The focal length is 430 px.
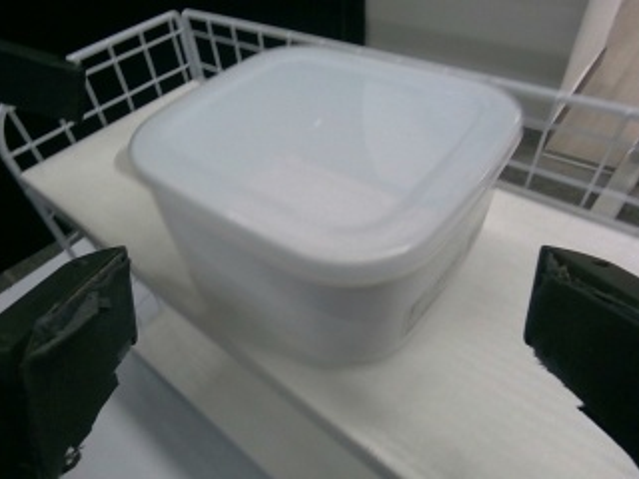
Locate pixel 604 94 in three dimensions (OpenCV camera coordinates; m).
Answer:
(1.109, -0.566, 1.758)

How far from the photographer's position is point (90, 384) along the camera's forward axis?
0.235 feet

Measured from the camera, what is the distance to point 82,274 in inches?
2.93

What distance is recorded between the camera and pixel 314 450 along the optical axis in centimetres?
31.7

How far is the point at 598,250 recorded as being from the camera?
0.639ft

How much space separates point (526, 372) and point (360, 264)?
84mm

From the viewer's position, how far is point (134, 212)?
9.19 inches

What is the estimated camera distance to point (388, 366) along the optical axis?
159 mm

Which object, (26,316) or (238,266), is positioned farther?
(238,266)

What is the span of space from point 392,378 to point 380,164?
7.5 centimetres

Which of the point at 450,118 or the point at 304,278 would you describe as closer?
the point at 304,278

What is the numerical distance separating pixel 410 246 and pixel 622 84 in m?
2.143

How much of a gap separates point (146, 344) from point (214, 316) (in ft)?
0.811

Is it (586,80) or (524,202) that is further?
(586,80)

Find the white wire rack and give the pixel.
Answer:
[118,54]

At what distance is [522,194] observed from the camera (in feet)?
0.727

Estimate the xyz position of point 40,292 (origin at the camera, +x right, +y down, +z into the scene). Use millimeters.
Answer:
(-46, 9, 68)

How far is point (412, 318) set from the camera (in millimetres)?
161
